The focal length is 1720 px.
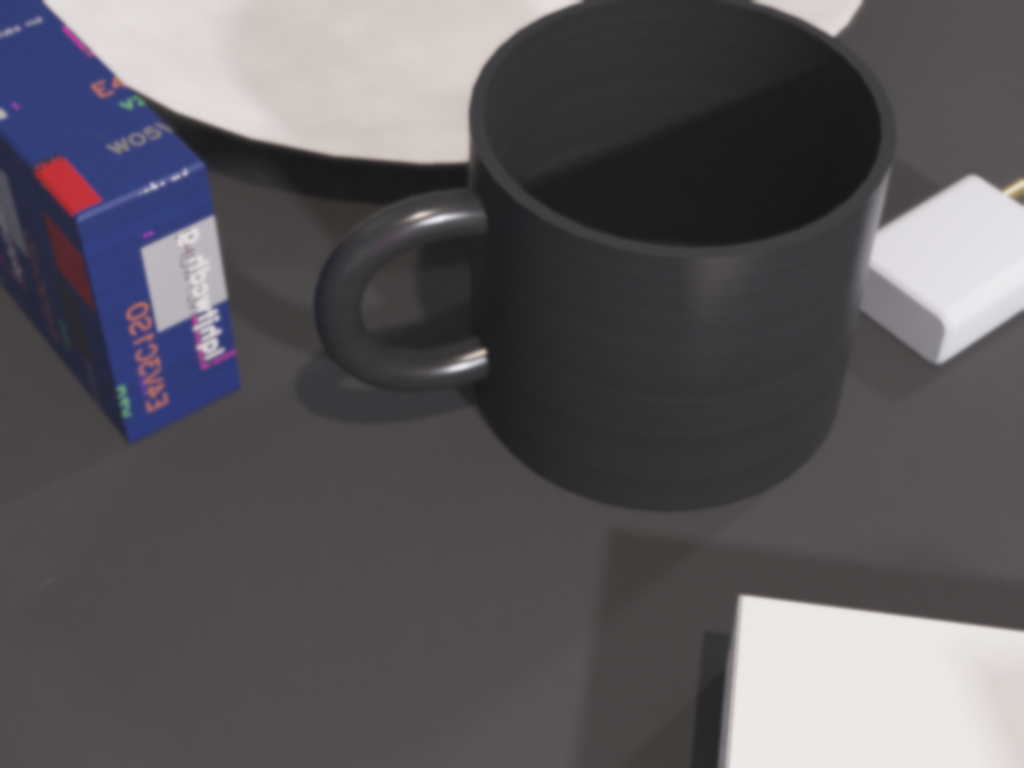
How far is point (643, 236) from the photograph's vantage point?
43.5 centimetres

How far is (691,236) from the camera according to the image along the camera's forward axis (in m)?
0.433

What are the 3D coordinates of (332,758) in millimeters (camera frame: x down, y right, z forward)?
(74, -35, 339)

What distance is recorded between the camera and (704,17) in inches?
15.19

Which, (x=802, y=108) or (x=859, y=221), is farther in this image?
(x=802, y=108)

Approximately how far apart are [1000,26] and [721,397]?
0.693 ft

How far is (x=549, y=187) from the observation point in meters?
0.412

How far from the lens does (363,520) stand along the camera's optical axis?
37.9cm

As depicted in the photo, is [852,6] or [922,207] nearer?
[922,207]

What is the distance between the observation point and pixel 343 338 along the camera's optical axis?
361 millimetres

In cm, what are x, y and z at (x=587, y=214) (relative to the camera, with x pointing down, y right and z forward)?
(-4.2, 1.9, 42.6)

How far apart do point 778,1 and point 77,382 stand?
0.735 feet

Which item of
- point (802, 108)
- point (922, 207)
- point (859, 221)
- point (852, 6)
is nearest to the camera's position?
point (859, 221)

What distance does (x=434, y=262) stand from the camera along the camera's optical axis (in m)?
0.436

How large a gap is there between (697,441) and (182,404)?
11.9cm

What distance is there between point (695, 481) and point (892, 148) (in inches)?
3.25

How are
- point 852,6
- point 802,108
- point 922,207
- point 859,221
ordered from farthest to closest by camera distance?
point 852,6
point 922,207
point 802,108
point 859,221

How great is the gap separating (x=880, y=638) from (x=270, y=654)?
12.3 cm

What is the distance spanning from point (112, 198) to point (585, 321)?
98 millimetres

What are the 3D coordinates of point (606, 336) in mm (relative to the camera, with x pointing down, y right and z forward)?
(-10, 19, 345)

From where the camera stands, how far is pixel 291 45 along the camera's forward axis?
1.610 feet

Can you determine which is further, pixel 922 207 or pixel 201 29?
pixel 201 29

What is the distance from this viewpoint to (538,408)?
14.66 inches
